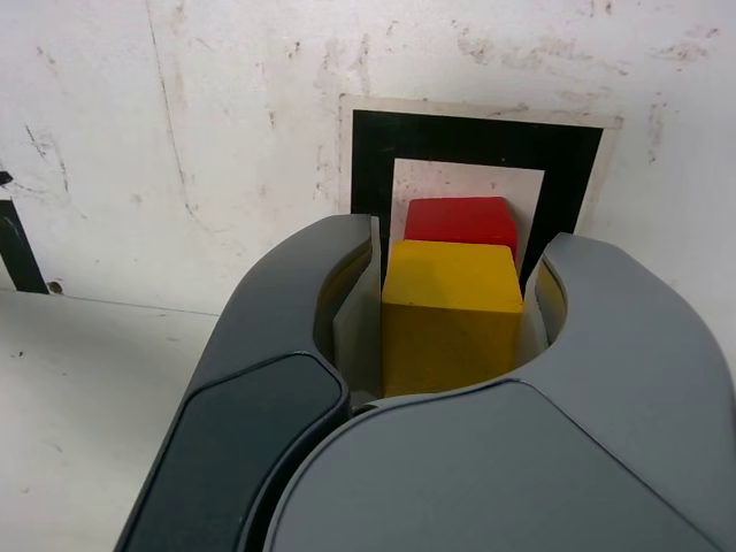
The camera is separated from the spot at (483, 204) by 7.1 inches.
In camera coordinates, the spot at (674, 124) has a depth of 6.5 inches.
Measured from the camera, the closer of the spot at (216, 315) and the spot at (651, 209) is the spot at (651, 209).
The range from the camera to the spot at (659, 174) is 6.8 inches.
The estimated distance from the spot at (182, 114) to the spot at (216, 315) is 4.1 inches.
